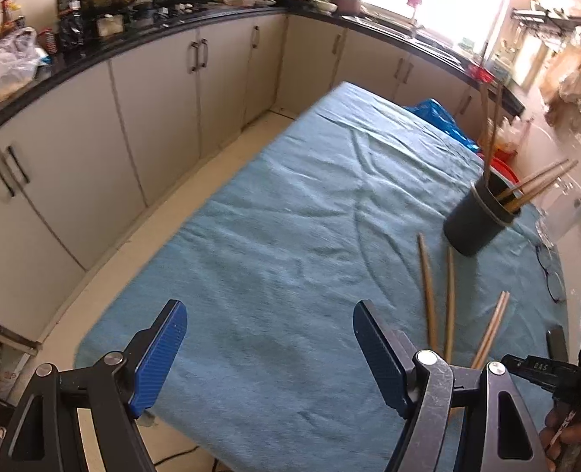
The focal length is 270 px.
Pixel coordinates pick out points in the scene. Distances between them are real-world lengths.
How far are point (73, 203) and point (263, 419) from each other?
846 millimetres

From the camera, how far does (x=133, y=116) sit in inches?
27.78

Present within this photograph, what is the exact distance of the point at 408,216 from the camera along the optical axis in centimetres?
33.9

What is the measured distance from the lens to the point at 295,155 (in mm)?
358

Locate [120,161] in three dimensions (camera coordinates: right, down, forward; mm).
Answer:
(-583, -257, 753)

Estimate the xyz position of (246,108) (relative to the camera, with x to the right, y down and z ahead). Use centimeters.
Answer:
(-24.4, -73.7, 139.6)

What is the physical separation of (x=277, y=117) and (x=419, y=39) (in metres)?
1.178

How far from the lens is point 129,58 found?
1.798 feet

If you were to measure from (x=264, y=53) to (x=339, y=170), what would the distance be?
1.261 meters

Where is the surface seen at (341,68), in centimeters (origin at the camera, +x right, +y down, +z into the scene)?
(31.0, -96.0, 129.8)

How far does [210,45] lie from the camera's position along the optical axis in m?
0.826

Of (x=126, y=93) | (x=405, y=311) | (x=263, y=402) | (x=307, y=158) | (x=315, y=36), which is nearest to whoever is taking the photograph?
(x=263, y=402)

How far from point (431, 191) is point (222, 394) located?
40.0cm

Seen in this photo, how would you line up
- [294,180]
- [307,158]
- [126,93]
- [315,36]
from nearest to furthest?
[294,180] < [307,158] < [126,93] < [315,36]

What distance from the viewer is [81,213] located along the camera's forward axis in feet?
2.244

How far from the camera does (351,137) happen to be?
417mm

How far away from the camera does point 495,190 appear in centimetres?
29.1

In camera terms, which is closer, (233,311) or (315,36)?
(233,311)

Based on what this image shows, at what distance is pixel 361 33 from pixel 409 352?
1.547 meters

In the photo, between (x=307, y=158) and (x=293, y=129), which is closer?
(x=307, y=158)

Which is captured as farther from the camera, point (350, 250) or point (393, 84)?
point (393, 84)

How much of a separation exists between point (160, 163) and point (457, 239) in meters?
1.057

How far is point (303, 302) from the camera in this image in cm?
24.2
